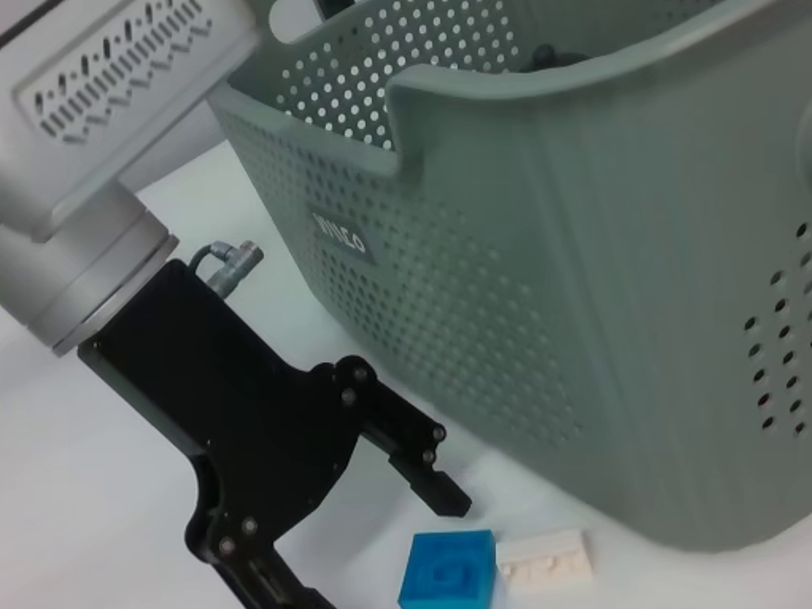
Vertical direction of the grey-green perforated storage bin at pixel column 603, row 255 from the small white block at pixel column 542, row 560 in the frame: up
Moving the grey-green perforated storage bin at pixel column 603, row 255 over to the blue block at pixel column 450, row 565 requires a horizontal shift in the frame to the left.
In order to be centred horizontally, the small white block at pixel column 542, row 560 would have to be shifted to the left.
Judged by distance to the camera, the grey-green perforated storage bin at pixel column 603, row 255 versus the small label is closer.
If the small white block at pixel column 542, row 560 were picked up and set down at the small label, it would have traveled across the image to the left.
